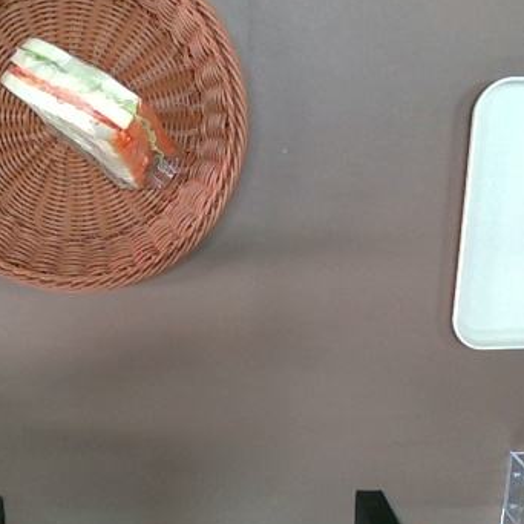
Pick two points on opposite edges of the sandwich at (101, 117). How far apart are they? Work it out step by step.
True span ~ 16.6 cm
Edge pixels: (19, 47), (172, 177)
Apparent span = sqrt((172 - 19)**2 + (177 - 47)**2) = 201 px
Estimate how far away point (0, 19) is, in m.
0.51
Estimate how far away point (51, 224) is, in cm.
55.4
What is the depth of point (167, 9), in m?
0.49
